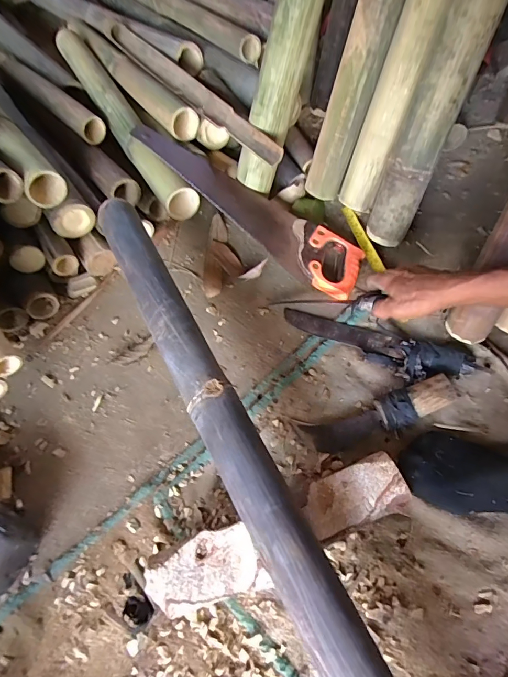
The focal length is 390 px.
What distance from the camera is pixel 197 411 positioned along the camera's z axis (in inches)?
19.46

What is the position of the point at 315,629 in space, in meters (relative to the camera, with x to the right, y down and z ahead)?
(0.059, 0.278, 0.375)

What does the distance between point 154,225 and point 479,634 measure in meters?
0.832

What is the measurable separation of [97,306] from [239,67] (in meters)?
0.564

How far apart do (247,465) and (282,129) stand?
0.569 m

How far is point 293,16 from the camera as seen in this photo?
58.7cm

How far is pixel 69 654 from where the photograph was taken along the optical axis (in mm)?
489

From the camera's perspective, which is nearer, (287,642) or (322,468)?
(287,642)

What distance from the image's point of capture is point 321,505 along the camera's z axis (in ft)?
1.621

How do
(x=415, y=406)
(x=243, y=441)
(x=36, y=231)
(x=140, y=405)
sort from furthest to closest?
(x=36, y=231), (x=140, y=405), (x=415, y=406), (x=243, y=441)

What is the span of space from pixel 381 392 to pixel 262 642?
357 millimetres

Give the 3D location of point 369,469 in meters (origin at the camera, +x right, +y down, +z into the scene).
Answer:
(0.148, 0.167, 0.496)

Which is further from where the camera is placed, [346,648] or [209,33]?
[209,33]

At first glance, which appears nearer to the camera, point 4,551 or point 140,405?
point 4,551

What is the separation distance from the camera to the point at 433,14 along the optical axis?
54.5 centimetres

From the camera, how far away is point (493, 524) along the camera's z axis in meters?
0.494

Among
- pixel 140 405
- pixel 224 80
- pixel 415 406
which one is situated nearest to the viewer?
pixel 415 406

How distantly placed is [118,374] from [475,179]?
0.795 m

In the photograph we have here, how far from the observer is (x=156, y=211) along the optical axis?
81.0 cm

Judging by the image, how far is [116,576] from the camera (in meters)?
0.527

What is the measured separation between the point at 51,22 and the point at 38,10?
54mm

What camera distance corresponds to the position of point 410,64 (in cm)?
59.5

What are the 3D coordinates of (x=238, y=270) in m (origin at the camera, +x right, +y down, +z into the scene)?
(-0.028, -0.129, 0.744)
